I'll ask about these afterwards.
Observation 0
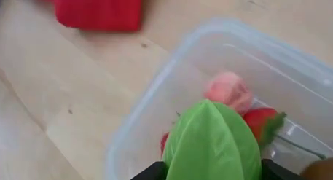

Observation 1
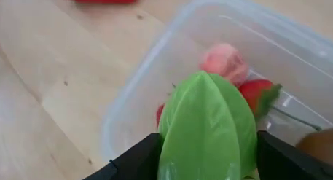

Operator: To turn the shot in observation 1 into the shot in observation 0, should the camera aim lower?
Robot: no
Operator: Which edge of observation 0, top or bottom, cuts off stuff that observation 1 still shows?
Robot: bottom
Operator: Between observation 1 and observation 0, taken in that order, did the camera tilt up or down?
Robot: up
